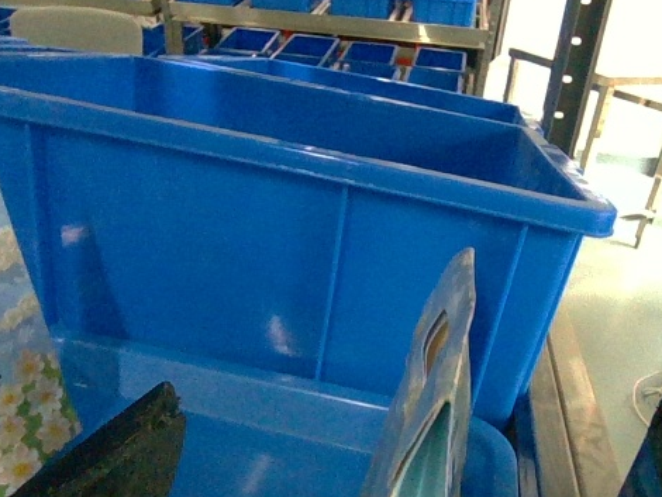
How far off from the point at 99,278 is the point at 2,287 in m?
0.080

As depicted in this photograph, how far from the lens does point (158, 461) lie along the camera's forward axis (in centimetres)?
8.8

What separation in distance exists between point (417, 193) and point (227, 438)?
0.188 meters

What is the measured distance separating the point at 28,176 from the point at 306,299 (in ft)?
0.589

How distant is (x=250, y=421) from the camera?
0.356 m

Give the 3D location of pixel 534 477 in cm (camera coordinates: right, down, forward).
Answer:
(12.0, 13.6, 32.0)

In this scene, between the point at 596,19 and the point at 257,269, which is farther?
the point at 596,19

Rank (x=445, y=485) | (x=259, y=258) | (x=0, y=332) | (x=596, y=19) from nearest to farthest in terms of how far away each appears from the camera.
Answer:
(x=445, y=485) < (x=0, y=332) < (x=259, y=258) < (x=596, y=19)

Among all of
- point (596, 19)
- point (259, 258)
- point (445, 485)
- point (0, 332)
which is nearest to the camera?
point (445, 485)

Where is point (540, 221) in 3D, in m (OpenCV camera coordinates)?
(0.110, -0.014, 0.291)

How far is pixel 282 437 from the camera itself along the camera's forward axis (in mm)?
349

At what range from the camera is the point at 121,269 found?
0.365m

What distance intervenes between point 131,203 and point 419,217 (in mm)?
171

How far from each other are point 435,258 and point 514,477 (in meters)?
0.126

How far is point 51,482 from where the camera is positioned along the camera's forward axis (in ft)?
0.242

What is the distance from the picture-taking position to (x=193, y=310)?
1.195 feet

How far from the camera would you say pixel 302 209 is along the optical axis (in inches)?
12.67

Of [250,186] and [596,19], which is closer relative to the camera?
[250,186]

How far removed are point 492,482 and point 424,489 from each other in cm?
15.4

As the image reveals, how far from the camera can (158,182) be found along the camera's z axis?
1.100 feet

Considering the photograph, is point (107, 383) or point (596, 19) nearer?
point (107, 383)

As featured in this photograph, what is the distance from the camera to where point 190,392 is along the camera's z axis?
0.364 metres

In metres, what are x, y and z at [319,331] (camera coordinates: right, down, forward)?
(-0.007, 0.052, 0.348)
